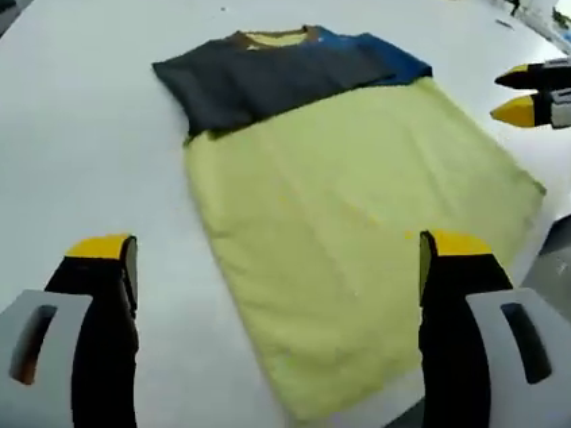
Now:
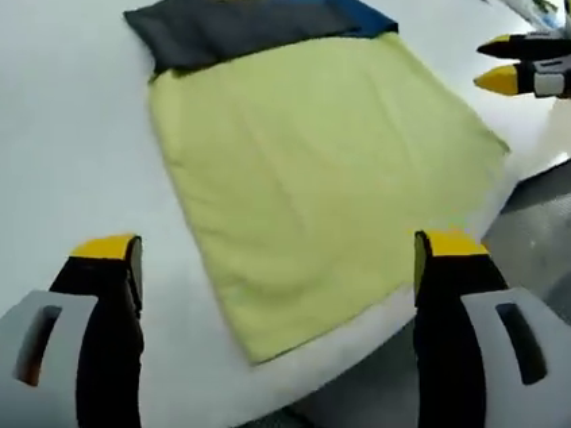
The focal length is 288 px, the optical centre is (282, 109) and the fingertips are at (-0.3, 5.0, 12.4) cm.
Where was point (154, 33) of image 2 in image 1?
[185, 87]
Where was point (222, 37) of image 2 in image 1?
[256, 92]
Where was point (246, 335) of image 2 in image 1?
[290, 399]
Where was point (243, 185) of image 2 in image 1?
[288, 255]
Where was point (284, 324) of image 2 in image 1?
[328, 387]
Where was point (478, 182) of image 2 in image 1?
[516, 228]
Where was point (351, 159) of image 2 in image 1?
[393, 219]
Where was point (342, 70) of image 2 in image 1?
[379, 122]
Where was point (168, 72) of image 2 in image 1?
[203, 134]
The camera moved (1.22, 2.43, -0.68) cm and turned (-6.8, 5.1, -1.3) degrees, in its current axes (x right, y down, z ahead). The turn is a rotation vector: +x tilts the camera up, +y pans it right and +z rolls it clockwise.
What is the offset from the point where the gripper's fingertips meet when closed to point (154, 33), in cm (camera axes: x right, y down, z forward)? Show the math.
Same point in image 1: (185, 87)
Lens distortion: too large to triangulate
Estimated depth: about 27.6 cm
Right of the camera: about -13.5 cm
Down from the camera: about -8.0 cm
From the fingertips = (right, down, depth) - fingertips = (-13.5, -8.0, 27.6) - (-0.3, 5.0, 12.4) = (-13.2, -13.0, 15.2) cm
Between the fingers? no
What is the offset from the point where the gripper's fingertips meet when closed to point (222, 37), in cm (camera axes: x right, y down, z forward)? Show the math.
Same point in image 1: (256, 92)
Lens distortion: too large to triangulate
Estimated depth: about 30.0 cm
Right of the camera: about -6.5 cm
Down from the camera: about -7.8 cm
From the fingertips = (right, down, depth) - fingertips = (-6.5, -7.8, 30.0) - (-0.3, 5.0, 12.4) = (-6.2, -12.8, 17.6) cm
Between the fingers? no
